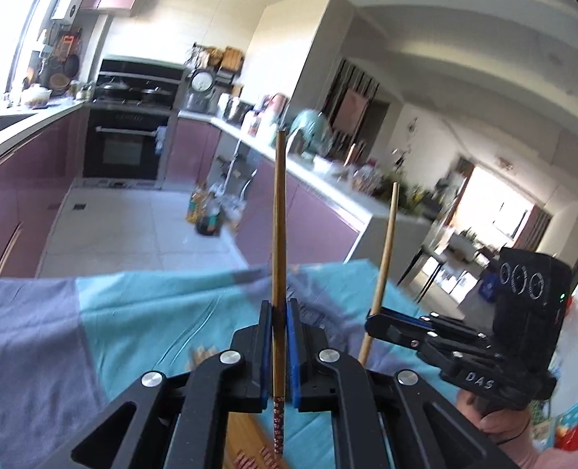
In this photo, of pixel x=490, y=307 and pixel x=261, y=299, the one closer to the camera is pixel x=261, y=299.
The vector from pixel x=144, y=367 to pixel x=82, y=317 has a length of 103 millimetres.
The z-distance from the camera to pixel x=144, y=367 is 227 millimetres.
